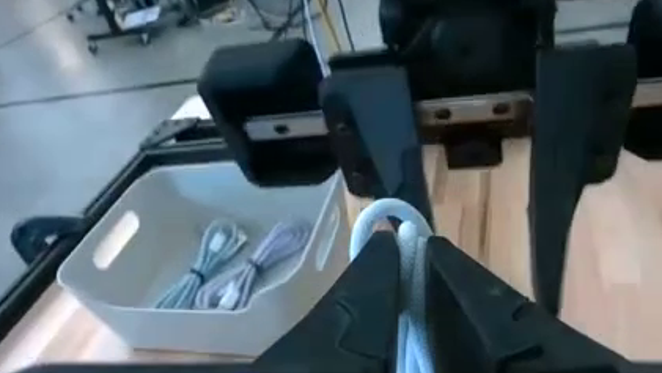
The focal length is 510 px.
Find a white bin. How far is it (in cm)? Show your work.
Location: (134, 252)
Opposite edges: (197, 352), (210, 163)
Size in pixels = √((210 - 197)² + (352 - 163)²) = 189 px
True size ≈ 15.6 cm
Distance from the camera = focal length · true size / size in pixels = 510 · 15.6 / 189 = 42.1 cm
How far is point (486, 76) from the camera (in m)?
0.18
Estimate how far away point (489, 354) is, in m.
0.06
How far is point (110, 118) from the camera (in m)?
2.89
